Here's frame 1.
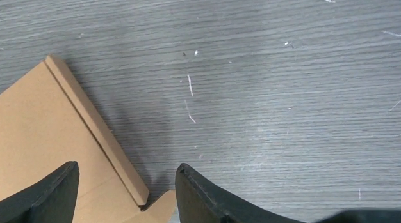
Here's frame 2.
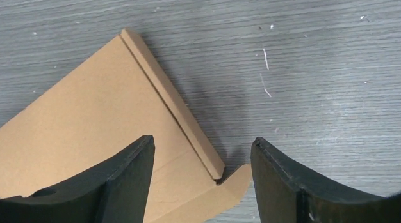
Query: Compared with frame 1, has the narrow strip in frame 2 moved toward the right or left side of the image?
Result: right
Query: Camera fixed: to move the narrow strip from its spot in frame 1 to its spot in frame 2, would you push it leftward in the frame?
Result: no
